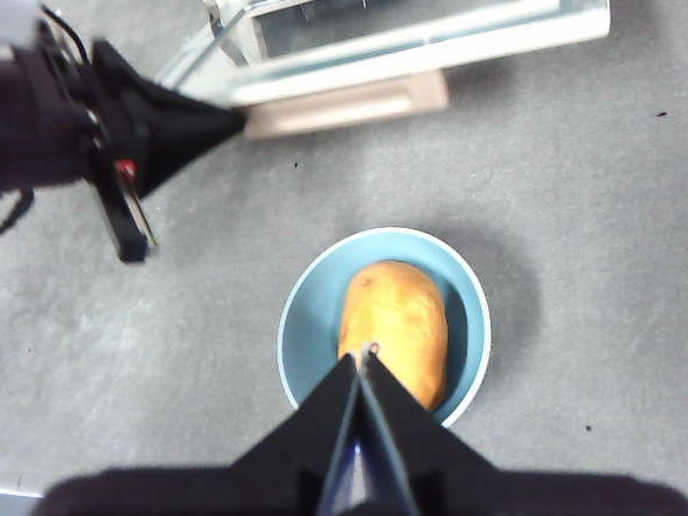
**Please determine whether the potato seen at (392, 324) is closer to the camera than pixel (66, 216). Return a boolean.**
True

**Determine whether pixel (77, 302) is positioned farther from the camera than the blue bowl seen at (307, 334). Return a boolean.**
True

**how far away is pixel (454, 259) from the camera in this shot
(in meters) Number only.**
0.276

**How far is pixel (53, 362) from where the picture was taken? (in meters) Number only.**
0.452

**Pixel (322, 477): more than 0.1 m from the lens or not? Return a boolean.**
False

